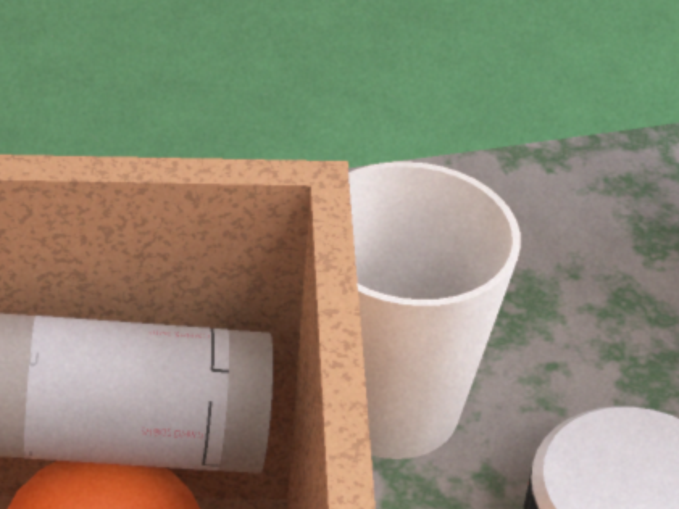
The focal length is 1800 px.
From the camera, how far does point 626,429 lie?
0.722 m

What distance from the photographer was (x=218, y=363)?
2.007ft

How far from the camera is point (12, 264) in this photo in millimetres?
630

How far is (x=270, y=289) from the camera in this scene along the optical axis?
644mm

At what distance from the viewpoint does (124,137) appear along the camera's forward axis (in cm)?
206.9

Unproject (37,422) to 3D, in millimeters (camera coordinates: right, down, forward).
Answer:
(-101, 57, 602)

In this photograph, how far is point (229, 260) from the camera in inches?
24.93

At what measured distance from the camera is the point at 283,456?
0.707m

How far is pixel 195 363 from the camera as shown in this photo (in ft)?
2.003

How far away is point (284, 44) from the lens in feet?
7.285
